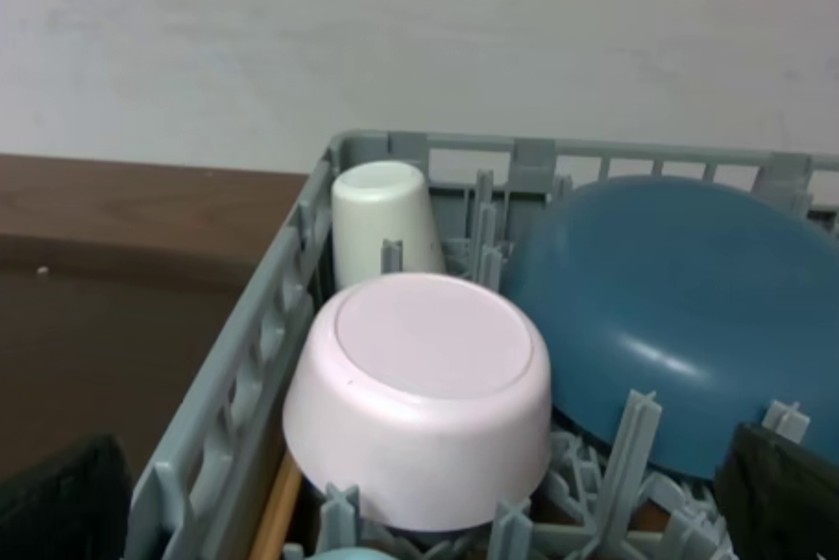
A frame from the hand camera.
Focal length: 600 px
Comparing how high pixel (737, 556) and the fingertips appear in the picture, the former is lower.
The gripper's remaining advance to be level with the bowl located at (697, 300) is 16.4 cm.
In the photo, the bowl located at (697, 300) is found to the right of the gripper.
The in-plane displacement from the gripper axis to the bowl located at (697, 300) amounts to 12.5 cm right and 5.6 cm down.
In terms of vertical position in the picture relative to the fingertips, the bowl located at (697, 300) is further up.
